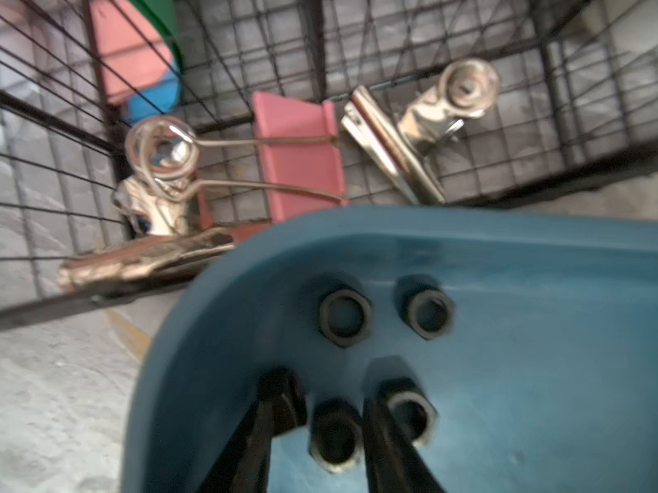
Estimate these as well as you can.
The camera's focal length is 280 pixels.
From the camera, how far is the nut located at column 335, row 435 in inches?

4.0 inches

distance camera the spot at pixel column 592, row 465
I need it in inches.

4.3 inches

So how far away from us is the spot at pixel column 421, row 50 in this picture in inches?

4.7 inches

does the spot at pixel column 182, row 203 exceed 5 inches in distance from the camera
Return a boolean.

False

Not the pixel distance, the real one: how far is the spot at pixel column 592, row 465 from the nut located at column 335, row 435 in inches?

4.0 inches

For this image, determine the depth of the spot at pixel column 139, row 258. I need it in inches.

3.3 inches

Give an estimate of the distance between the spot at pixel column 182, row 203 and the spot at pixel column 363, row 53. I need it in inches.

3.7 inches

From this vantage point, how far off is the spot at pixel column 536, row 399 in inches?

4.3 inches

